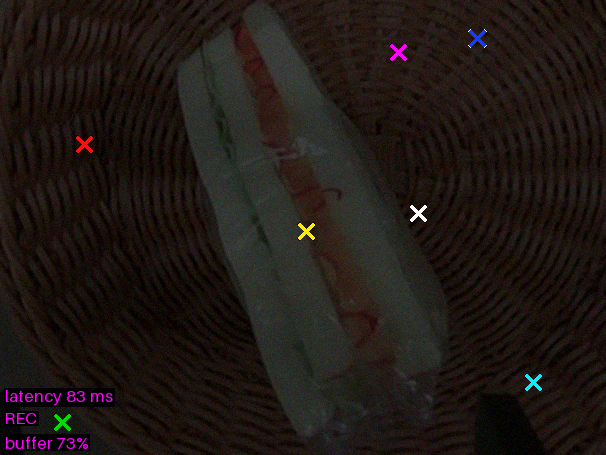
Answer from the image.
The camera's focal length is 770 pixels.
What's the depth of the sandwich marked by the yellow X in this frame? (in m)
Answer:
0.238 m
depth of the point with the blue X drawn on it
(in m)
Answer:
0.298 m
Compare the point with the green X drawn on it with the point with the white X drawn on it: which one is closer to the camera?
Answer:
The point with the white X drawn on it
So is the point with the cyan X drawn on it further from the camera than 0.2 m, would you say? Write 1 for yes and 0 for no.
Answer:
1
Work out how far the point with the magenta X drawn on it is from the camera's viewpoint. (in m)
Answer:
0.303 m
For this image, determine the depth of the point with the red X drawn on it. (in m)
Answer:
0.314 m
